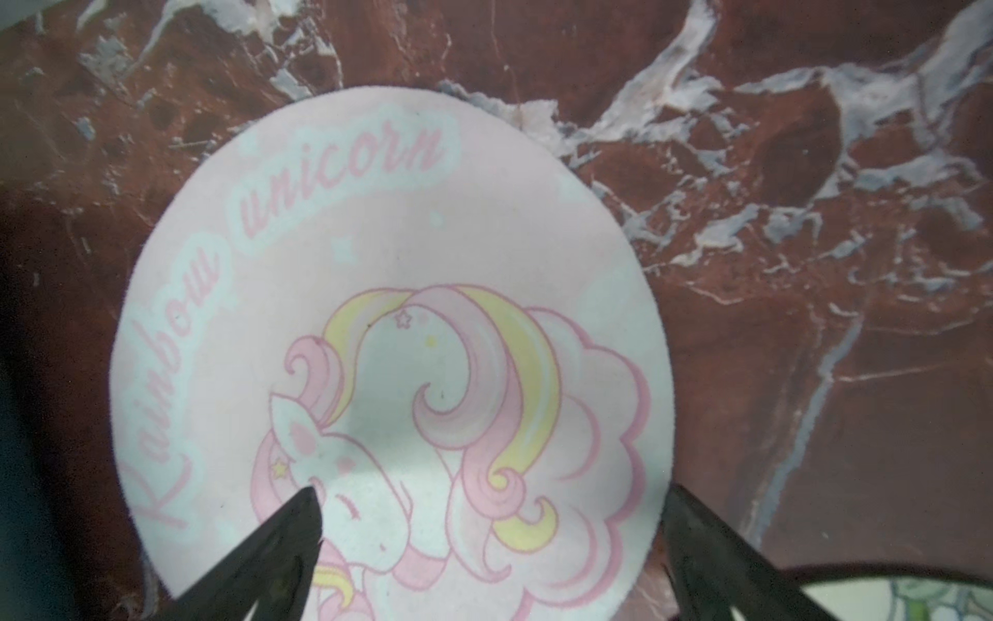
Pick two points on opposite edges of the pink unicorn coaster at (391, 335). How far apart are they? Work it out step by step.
True size ≈ 18.0 cm
Opposite edges: (113, 354), (666, 354)
Apparent size = 666 - 113 = 553 px
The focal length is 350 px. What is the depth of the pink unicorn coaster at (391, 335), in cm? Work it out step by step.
Depth = focal length · true size / apparent size = 350 · 18.0 / 553 = 11.4 cm
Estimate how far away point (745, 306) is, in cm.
9.4
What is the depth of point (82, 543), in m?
0.125
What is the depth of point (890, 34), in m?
0.088
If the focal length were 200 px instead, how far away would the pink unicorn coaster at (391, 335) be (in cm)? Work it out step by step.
Depth = focal length · true size / apparent size = 200 · 18.0 / 553 = 6.5 cm
